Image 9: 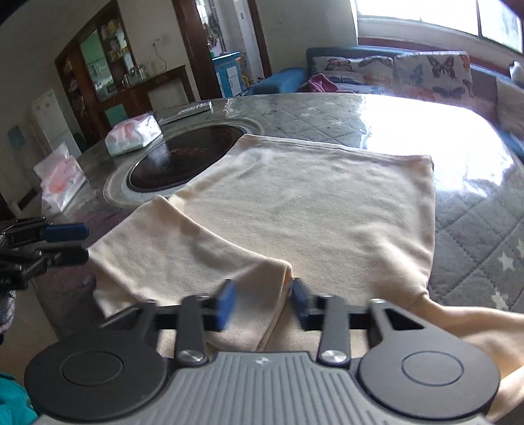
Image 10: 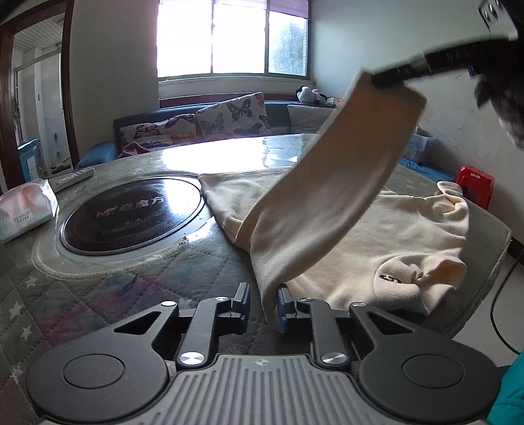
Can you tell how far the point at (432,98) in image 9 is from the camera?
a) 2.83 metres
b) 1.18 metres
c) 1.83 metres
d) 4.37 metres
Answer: b
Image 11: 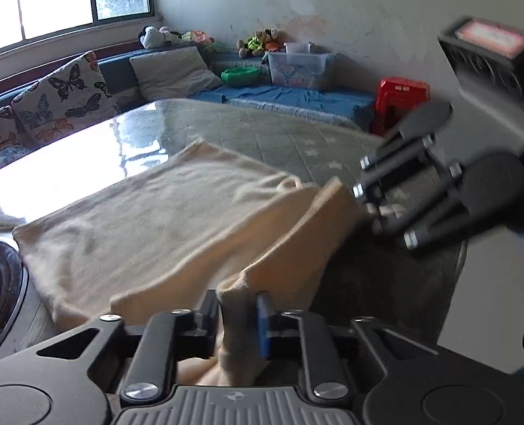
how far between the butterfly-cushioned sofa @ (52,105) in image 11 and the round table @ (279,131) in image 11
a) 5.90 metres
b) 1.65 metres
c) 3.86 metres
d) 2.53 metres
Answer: b
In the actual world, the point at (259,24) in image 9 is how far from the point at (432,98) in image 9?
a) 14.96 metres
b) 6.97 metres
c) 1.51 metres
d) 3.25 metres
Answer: c
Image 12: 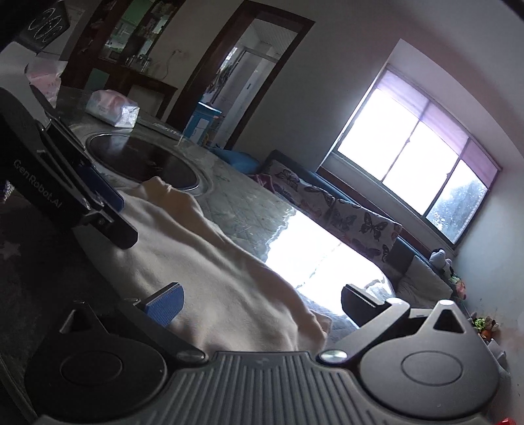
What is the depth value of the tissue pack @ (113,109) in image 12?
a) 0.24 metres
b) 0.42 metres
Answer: b
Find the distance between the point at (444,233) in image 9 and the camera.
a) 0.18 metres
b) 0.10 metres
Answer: a
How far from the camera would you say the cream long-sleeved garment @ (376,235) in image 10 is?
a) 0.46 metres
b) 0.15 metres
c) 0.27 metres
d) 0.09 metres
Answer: c
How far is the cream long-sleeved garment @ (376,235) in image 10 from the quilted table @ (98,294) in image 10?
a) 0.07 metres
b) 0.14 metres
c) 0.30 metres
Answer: c
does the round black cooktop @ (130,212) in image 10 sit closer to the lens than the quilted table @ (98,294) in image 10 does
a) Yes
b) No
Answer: b
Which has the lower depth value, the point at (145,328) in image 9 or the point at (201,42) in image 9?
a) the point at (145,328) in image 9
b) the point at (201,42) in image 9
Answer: a
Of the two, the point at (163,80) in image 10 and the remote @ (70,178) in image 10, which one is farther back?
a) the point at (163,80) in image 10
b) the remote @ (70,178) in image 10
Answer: a
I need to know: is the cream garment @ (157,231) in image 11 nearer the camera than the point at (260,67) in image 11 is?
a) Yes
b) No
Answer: a
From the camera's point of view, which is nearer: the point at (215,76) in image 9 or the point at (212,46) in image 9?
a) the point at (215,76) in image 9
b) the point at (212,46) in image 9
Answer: a
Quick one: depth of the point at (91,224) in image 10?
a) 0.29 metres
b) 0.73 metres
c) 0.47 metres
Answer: a
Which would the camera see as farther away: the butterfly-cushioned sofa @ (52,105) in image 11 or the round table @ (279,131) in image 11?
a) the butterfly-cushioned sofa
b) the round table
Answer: a
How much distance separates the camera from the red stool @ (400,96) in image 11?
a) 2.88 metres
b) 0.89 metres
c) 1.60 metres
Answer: c
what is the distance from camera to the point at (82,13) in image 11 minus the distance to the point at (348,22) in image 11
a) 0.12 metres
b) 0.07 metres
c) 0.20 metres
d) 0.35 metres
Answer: d
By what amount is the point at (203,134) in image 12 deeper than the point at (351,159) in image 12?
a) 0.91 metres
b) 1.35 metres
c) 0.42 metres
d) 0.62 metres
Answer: a
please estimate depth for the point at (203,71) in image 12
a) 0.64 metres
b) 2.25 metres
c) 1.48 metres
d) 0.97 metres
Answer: b
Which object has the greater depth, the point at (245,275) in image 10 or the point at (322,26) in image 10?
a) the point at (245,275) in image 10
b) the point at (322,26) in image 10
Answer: b
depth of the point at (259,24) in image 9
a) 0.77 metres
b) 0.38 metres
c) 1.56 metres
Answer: c
